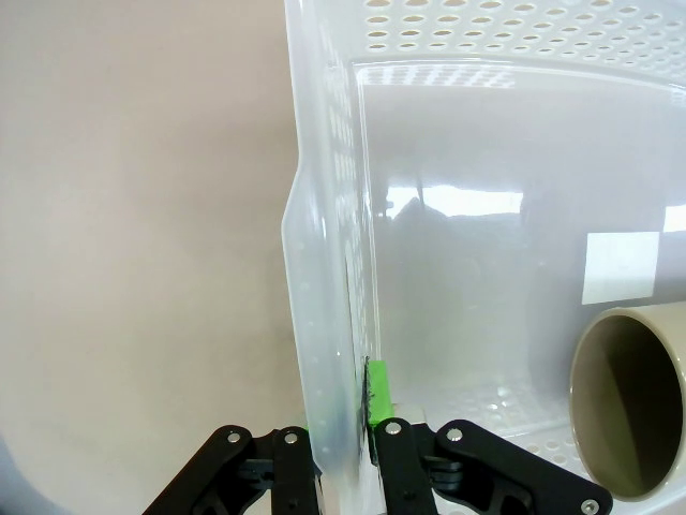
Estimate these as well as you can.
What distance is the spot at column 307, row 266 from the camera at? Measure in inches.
3.4
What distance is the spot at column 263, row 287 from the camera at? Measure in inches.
7.4
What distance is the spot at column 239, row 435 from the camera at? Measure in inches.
3.9
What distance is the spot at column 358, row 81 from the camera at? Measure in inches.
5.8
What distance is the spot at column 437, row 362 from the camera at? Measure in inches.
7.0
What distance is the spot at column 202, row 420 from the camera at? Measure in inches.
8.5
